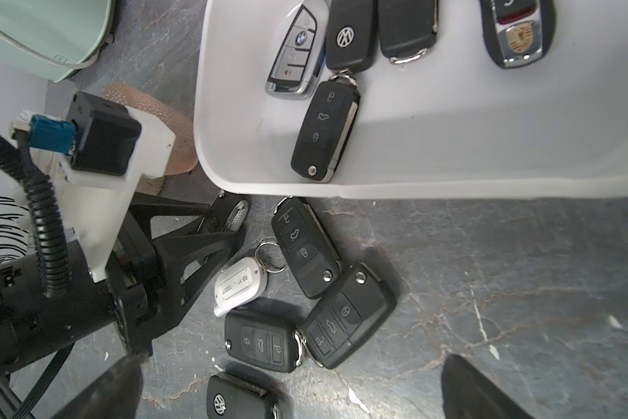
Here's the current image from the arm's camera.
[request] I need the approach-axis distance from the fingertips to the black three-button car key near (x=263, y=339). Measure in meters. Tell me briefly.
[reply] Around 0.087 metres forward.
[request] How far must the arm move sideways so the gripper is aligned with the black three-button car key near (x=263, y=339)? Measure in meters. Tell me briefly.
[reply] Around 0.022 metres left.
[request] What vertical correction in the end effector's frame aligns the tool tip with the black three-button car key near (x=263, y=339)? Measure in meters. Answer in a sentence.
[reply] Move 0.099 metres down.
